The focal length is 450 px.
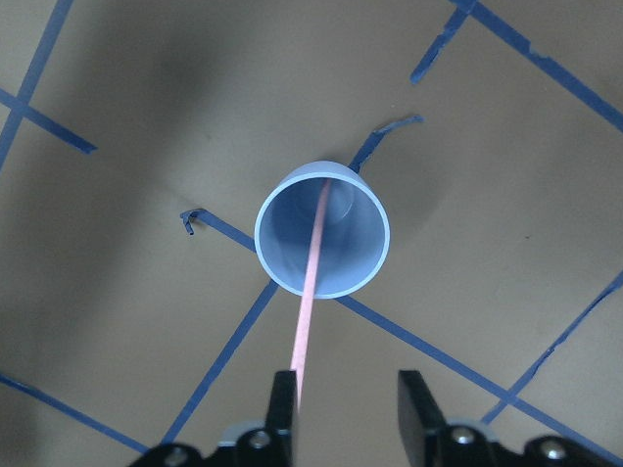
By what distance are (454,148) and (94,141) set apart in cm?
28.0

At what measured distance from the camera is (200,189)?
365mm

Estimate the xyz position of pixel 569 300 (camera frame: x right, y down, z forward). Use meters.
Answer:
(0.224, 0.058, 0.390)

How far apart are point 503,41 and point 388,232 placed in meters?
0.179

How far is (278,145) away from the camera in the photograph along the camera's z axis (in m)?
0.352

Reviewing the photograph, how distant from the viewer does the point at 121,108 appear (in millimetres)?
346

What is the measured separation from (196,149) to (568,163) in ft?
0.958

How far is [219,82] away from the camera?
33.8 centimetres

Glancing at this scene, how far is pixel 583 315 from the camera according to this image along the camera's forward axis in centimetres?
39.6

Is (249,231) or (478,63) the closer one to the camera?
(478,63)

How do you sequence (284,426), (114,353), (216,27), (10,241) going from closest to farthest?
(284,426) < (216,27) < (10,241) < (114,353)

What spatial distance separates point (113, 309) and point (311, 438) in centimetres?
22.4

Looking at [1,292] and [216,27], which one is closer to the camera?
[216,27]

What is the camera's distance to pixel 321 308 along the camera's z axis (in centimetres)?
39.8

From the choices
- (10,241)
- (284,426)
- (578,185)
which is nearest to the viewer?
(284,426)

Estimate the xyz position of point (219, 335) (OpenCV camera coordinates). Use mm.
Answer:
(-82, 92, 408)

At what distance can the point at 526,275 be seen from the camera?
1.257 feet

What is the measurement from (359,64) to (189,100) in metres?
0.130

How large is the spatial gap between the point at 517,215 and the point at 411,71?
0.145m

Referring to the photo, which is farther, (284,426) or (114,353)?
(114,353)

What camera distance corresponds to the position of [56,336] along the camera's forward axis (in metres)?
0.412

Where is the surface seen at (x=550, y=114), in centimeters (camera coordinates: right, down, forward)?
(18.1, -9.1, 34.0)

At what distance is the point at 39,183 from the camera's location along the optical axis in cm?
36.6
